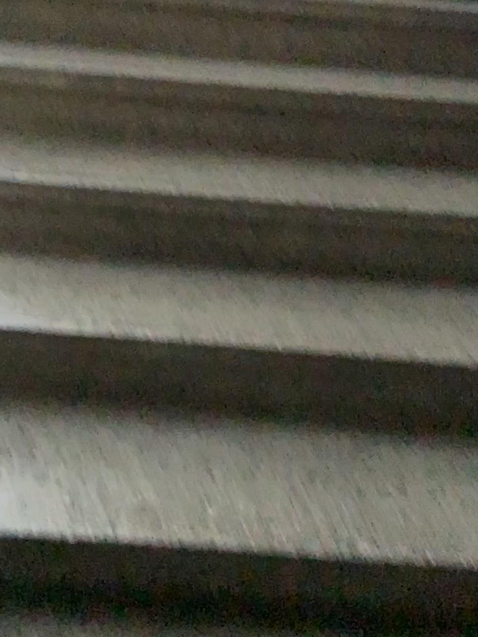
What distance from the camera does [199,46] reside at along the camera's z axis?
193 cm

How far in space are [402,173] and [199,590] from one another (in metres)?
1.05

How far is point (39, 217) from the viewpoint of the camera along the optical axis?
5.12 ft

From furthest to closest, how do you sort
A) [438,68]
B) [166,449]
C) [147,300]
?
[438,68] > [147,300] > [166,449]

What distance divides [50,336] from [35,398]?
118 millimetres

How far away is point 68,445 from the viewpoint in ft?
4.13

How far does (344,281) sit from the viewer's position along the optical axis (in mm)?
1567

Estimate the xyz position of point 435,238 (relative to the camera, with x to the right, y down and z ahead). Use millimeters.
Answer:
(394, -161, 1581)

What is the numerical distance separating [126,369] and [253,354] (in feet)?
0.75

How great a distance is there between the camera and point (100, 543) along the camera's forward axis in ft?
3.73

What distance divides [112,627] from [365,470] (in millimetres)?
468

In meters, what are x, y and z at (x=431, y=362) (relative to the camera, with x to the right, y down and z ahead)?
(0.33, 0.07, 1.35)

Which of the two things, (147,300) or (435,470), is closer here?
(435,470)

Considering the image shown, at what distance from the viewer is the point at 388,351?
53.1 inches

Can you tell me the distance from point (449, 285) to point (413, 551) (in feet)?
2.07

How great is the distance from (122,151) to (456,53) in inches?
36.1

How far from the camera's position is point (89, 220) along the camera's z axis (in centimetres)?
156

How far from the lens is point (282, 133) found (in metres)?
1.78

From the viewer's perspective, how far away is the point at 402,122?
178cm

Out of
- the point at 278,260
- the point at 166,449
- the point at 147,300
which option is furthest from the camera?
the point at 278,260

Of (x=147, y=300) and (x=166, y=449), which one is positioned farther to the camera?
(x=147, y=300)

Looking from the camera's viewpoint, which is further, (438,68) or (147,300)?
(438,68)

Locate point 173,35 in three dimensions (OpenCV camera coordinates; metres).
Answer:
(-0.16, -0.72, 1.93)
